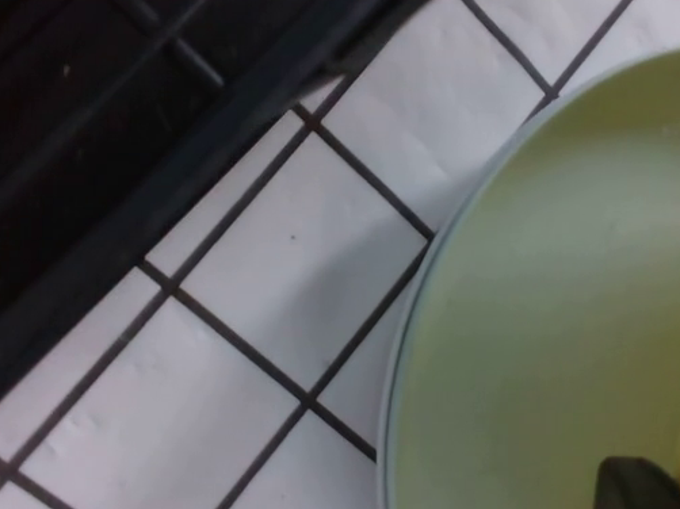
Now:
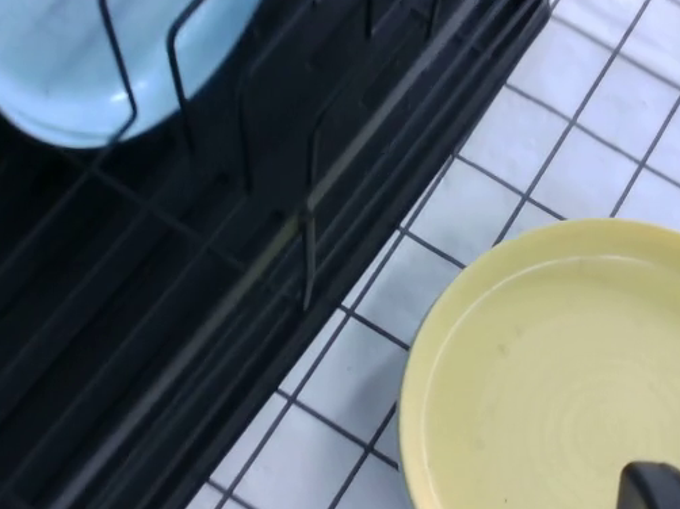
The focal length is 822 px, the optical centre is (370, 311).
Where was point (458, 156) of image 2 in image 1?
out of view
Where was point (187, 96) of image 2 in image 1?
out of view
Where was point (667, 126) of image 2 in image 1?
out of view
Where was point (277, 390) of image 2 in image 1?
[142, 257]
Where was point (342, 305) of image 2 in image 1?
[299, 101]
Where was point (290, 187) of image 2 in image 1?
out of view
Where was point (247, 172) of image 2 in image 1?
out of view
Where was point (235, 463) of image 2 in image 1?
[34, 397]
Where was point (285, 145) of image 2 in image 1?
out of view
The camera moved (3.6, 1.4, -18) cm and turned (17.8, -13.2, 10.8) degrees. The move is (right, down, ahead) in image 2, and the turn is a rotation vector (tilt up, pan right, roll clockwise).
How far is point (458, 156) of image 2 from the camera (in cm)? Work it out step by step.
Same point in image 1: out of view, so can't triangulate
Depth: about 38.9 cm
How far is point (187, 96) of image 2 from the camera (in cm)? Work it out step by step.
Same point in image 1: out of view, so can't triangulate
Depth: about 36.4 cm
